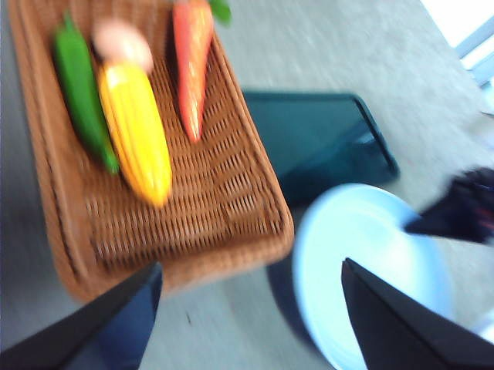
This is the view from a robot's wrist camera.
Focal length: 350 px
Prompt: How far ahead of your fingertips is the shallow brown woven basket seen at x=231, y=223, counting only the way the gripper faces?
Response: Around 8.5 in

Prompt: Along the approach vector, what's the offset from the TCP to the orange carrot seen at x=191, y=62?
Response: Around 11.3 in

Prompt: For the next grasp on the long green vegetable seen at x=82, y=89, shift left or shift right?
Response: Left

Prompt: How far forward must the end effector still travel before its fingertips draw even with the long green vegetable seen at x=82, y=89?
Response: Around 8.7 in

Prompt: quick one: wrist camera frame, up or down for the fingers to point at the orange carrot seen at x=191, y=62
Response: Up

